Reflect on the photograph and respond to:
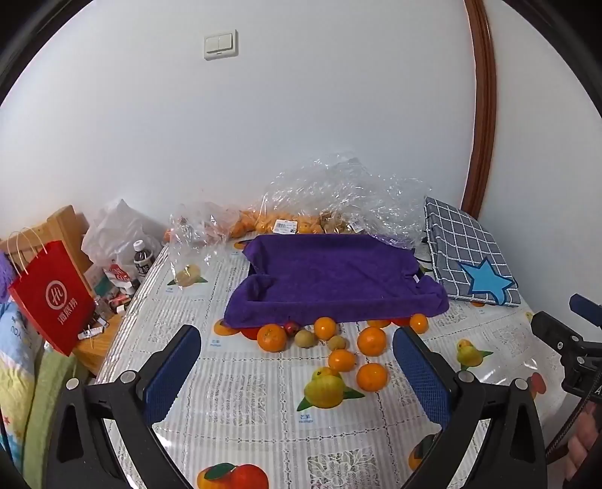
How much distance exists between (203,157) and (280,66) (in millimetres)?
327

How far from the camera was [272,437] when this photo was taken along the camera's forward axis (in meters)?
0.213

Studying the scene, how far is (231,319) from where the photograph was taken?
35.0 cm

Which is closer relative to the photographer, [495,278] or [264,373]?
[264,373]

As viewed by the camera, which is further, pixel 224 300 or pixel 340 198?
pixel 340 198

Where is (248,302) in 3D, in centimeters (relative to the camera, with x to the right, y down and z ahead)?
(-7.5, 6.3, 34.6)

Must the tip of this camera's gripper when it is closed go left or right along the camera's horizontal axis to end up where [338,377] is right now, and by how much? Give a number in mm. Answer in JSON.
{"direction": "right", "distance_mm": 55}

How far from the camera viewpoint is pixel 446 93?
462 millimetres

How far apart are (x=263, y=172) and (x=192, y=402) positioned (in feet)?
1.861

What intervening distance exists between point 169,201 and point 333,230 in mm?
503

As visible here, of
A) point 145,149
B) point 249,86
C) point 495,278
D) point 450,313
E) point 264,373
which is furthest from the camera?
point 145,149

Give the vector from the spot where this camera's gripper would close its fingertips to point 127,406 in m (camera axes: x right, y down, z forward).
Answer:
(-0.053, 0.011, -0.083)

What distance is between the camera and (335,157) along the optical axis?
23.29 inches

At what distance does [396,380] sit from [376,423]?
71 millimetres

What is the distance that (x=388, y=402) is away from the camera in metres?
0.243

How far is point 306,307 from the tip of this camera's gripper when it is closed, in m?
0.219

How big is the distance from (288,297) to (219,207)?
0.936ft

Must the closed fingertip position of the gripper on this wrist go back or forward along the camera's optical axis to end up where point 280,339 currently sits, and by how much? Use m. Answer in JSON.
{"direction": "forward", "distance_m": 0.178}

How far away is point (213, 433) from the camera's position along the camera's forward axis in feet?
0.688

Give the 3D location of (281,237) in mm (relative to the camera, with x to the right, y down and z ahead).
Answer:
(-35, -51, 509)

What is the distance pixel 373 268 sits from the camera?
470mm

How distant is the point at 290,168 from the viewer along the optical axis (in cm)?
56.1

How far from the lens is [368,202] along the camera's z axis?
1.789 ft

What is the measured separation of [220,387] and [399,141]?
2.371 feet

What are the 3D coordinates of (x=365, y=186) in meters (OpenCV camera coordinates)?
(0.170, -0.185, 0.540)

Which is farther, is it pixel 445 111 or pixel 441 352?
pixel 445 111

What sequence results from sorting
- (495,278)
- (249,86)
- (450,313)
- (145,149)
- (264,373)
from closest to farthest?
1. (264,373)
2. (450,313)
3. (495,278)
4. (249,86)
5. (145,149)
